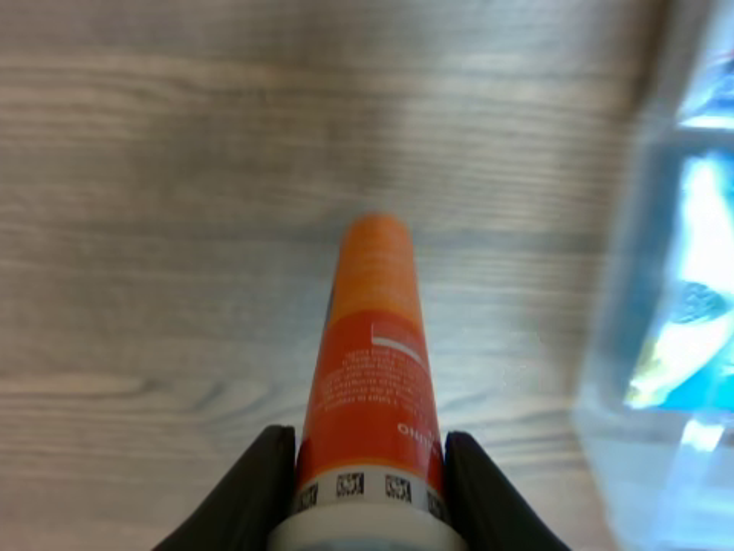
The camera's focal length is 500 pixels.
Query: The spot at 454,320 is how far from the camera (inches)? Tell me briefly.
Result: 9.7 inches, roughly.
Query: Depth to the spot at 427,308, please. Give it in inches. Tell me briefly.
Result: Close to 9.6 inches.
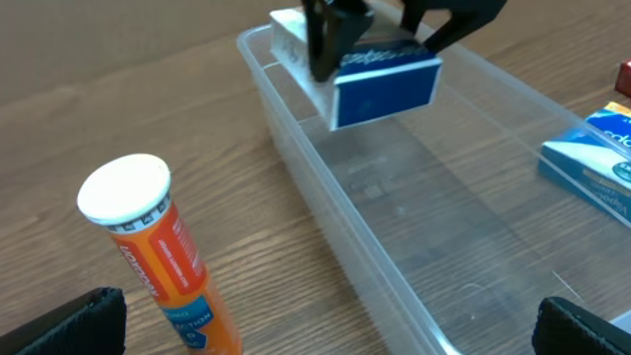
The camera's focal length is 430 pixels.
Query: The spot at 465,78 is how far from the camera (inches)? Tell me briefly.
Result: 11.9 inches, roughly.
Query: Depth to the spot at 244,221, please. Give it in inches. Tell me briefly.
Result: Close to 13.0 inches.
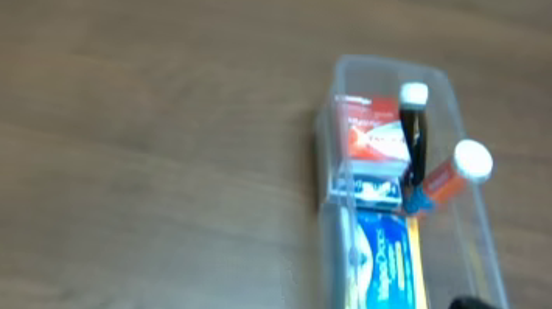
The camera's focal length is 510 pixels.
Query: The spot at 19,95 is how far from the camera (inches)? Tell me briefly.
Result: 21.0 inches, roughly.
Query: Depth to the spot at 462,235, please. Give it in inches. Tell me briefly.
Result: Close to 23.8 inches.
